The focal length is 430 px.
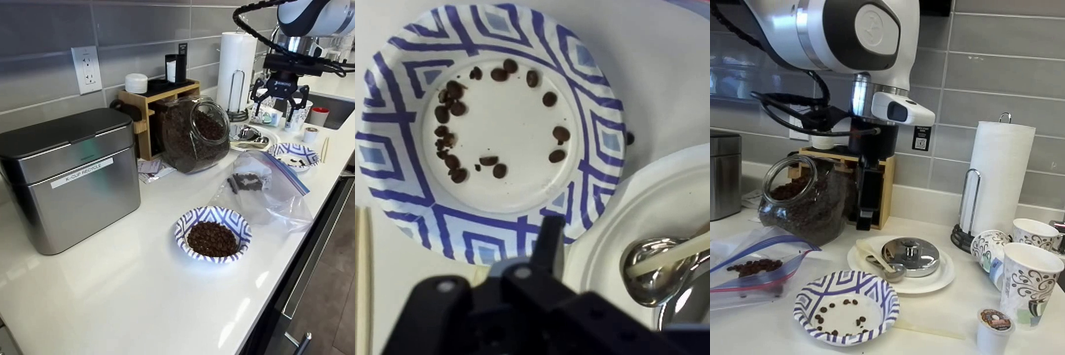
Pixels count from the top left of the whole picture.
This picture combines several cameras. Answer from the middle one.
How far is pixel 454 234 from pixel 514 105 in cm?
8.7

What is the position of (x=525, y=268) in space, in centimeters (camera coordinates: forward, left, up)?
(11.7, 0.2, -2.5)

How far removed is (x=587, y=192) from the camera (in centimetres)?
25.3

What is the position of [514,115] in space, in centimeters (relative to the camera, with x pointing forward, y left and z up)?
(27.3, 1.1, 3.9)

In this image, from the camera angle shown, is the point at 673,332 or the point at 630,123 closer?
the point at 673,332

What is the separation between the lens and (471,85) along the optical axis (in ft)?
0.89

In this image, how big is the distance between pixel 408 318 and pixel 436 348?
0.01 metres

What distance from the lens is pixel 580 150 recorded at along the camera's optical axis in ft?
0.88

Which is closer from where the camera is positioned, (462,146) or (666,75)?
(666,75)

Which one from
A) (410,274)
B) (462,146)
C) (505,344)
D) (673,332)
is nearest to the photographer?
(673,332)

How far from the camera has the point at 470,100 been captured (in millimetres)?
273

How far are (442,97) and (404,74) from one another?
28mm

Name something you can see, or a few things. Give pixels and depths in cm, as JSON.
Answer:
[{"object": "shiny round metal lid", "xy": [708, 294], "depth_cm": 28.1}, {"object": "metal spoon", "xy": [636, 289], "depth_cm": 28.3}, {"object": "blue-patterned paper bowl", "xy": [512, 124], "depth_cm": 27.4}, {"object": "white plate", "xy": [669, 179], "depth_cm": 26.2}]

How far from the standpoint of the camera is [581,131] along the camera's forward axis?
26.6 cm

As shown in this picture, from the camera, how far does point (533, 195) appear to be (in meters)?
0.28

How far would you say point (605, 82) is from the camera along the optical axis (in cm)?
23.1

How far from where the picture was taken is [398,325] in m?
0.10

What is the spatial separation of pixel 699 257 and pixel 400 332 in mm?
236
